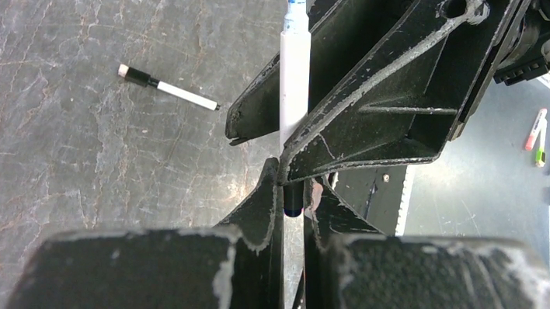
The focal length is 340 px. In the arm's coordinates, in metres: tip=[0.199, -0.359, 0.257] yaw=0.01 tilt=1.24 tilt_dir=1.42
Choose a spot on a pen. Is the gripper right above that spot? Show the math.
Pen: at (295, 35)
Spot straight below the gripper: (295, 165)
Gap right in the image ≈ -0.022 m
Gap up in the image ≈ 0.032 m
Image right, in the arm's axes = (cos(yaw), sin(yaw)) = (cos(0.01), sin(0.01)) = (1.000, 0.010)
Image up, in the arm's axes = (-sin(yaw), cos(yaw)) = (-0.010, 1.000)
Move = gap right × image right + gap up × image up = -0.022 × (1.000, 0.010) + 0.032 × (-0.010, 1.000) = (-0.022, 0.032) m
Goal = tip + move = (0.199, -0.359) + (-0.022, 0.032) = (0.177, -0.327) m
Length of the move = √((-0.022)² + 0.032²) = 0.039 m
Lined up (within 0.02 m)? 0.039 ≥ 0.02, so no
